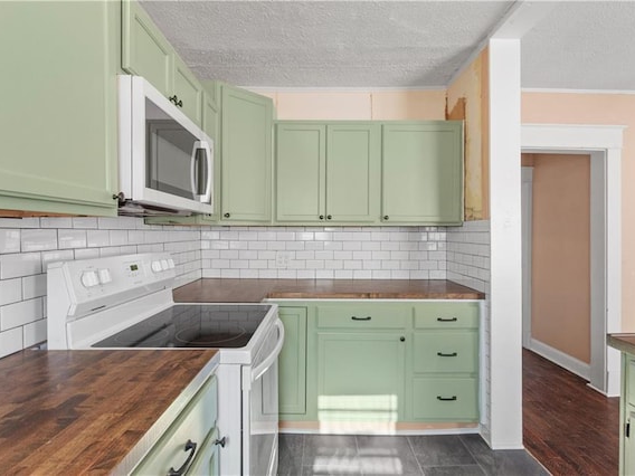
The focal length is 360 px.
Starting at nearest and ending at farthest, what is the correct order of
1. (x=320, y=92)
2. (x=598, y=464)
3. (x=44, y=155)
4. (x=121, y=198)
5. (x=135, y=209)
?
(x=44, y=155)
(x=121, y=198)
(x=135, y=209)
(x=598, y=464)
(x=320, y=92)

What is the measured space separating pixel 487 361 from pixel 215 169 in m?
2.09

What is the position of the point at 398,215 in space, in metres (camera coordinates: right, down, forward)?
(0.59, -0.17, 2.62)

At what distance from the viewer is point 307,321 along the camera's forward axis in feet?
7.56

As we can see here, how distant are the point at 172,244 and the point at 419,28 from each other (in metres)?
2.00

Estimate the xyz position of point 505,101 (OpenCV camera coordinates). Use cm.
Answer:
(112, -81, 214)

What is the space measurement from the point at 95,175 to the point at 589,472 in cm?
272

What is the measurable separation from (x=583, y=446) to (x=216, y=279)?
8.77 feet

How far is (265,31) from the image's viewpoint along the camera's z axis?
2.06 meters

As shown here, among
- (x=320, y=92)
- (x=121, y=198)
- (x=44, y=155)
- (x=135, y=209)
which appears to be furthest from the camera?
(x=320, y=92)

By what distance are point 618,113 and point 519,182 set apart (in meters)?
1.64

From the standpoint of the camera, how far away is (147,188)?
1.19 metres

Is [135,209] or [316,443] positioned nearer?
[135,209]

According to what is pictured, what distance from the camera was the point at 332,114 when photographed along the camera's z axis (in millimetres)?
2857

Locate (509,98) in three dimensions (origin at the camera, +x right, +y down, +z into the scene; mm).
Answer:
(1136, -824, 2137)

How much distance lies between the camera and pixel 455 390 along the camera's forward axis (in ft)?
7.50

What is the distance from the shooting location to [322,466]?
2.00 meters

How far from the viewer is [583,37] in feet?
6.98

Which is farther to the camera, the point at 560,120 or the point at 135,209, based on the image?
the point at 560,120

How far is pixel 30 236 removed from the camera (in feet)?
3.97

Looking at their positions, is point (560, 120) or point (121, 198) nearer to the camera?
point (121, 198)

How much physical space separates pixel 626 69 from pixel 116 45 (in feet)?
10.5

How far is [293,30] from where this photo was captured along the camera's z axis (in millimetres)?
2045
